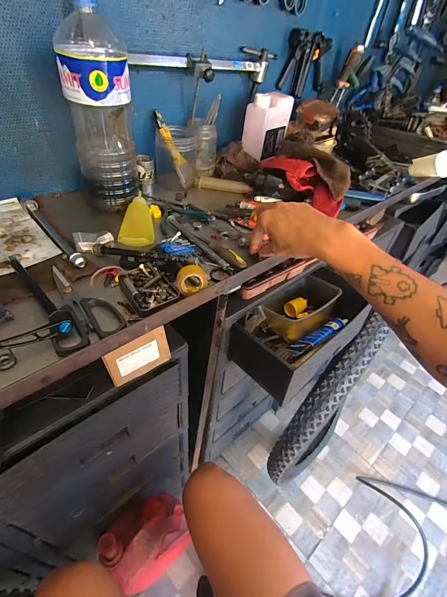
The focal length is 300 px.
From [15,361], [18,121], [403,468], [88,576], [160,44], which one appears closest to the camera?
[15,361]

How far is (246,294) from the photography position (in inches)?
23.02

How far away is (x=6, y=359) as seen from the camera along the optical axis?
0.327 metres

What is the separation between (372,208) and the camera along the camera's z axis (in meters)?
0.714

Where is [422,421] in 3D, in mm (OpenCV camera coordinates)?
(856, 530, 1283)

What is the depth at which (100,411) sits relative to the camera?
444 mm

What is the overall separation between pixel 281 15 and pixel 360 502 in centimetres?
146.5

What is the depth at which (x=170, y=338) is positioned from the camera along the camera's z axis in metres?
0.509

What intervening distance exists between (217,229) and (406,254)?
77.0 centimetres

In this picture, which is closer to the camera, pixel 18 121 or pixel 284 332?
pixel 18 121

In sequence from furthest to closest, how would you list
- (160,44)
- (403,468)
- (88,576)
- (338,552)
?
(403,468) → (338,552) → (160,44) → (88,576)

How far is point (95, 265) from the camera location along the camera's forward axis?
1.508 ft

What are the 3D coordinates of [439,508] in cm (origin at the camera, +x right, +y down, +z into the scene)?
(75.5, 73.3, 104.0)

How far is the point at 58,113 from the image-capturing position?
550 mm

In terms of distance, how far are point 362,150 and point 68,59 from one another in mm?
709

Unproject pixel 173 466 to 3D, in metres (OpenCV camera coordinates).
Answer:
(-0.141, 0.473, 0.838)

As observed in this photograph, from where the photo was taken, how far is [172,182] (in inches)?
28.10

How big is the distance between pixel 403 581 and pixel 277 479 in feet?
1.703

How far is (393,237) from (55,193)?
36.85 inches

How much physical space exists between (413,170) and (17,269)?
1.064 metres

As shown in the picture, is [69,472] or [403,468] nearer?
[69,472]

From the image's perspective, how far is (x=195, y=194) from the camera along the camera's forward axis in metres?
0.697

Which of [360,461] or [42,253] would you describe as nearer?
[42,253]
